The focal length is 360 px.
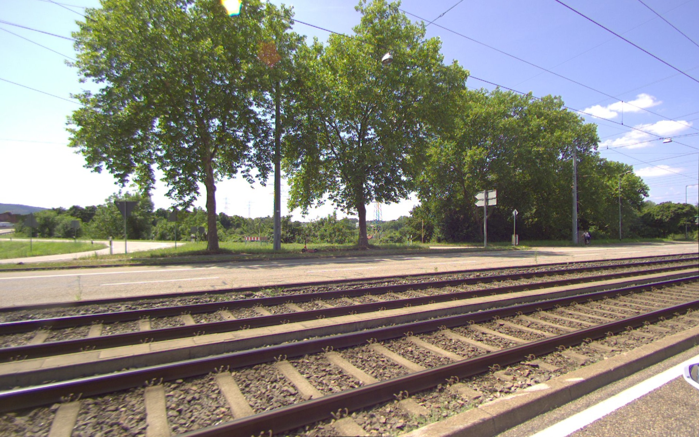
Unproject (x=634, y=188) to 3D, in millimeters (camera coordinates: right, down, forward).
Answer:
(38961, -4406, 49549)

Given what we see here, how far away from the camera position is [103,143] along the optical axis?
1758cm

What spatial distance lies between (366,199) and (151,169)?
13.1m

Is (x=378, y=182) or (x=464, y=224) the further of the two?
(x=464, y=224)

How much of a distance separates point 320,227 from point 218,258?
3412cm

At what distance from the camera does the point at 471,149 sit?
36925 mm

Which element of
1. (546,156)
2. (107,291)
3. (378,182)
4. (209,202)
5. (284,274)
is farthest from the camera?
(546,156)

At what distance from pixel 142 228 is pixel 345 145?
54.7 meters

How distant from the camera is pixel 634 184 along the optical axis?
161 ft

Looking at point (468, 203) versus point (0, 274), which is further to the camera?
point (468, 203)

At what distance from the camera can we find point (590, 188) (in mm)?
43224

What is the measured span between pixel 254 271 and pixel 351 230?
130ft

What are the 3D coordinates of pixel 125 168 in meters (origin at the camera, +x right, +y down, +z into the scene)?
(-11.04, -2.44, 17.46)

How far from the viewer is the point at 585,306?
24.5 ft

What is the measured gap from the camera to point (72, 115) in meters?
16.6

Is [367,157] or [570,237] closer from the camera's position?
[367,157]

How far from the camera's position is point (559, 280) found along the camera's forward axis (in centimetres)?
1044

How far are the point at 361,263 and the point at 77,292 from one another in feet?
30.8

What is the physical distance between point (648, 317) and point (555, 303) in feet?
4.88

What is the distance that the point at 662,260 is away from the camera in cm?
1723

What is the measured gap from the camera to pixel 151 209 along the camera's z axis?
212ft

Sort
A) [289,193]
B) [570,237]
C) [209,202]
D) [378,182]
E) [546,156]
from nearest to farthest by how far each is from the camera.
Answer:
[209,202] → [378,182] → [289,193] → [546,156] → [570,237]

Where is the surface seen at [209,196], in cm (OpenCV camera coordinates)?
(-865, -146, 2176)
